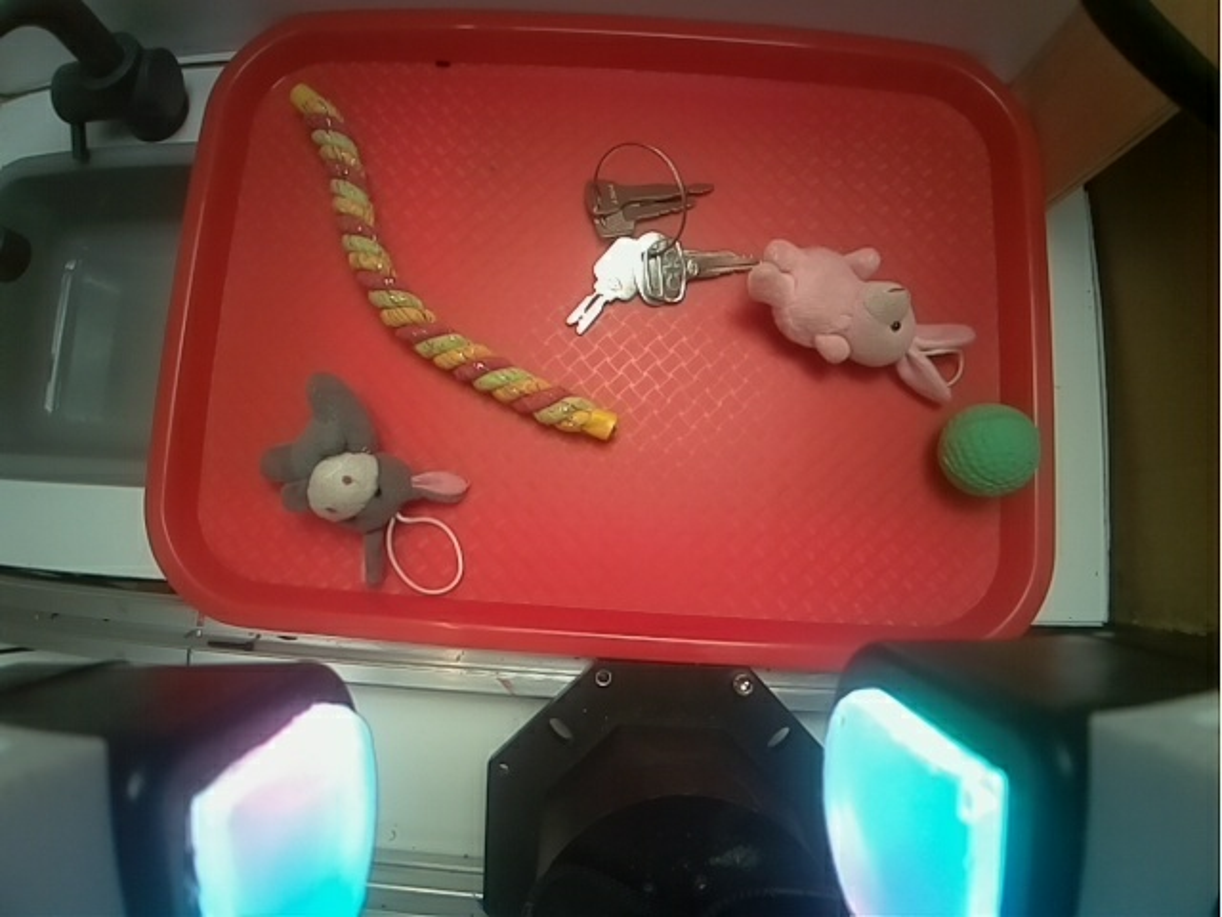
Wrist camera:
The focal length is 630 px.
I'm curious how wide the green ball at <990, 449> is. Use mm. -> Approx. 42 mm.
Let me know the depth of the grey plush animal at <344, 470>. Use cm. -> Approx. 26 cm.
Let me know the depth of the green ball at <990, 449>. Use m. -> Approx. 0.26 m.
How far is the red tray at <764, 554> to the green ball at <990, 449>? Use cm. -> Approx. 11 cm.
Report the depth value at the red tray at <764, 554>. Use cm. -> Approx. 29 cm.
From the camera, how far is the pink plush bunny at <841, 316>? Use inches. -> Approx. 11 in.
